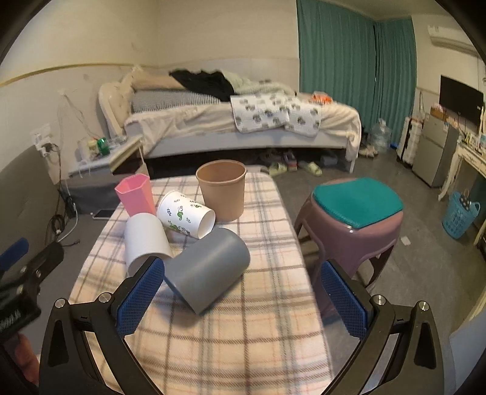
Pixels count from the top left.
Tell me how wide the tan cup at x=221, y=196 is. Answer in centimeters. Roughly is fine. about 7 centimetres
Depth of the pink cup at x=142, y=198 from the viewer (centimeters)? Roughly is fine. about 29 centimetres
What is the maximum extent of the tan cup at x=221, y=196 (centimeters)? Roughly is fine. about 12 centimetres
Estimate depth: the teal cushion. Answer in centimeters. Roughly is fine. about 44 centimetres
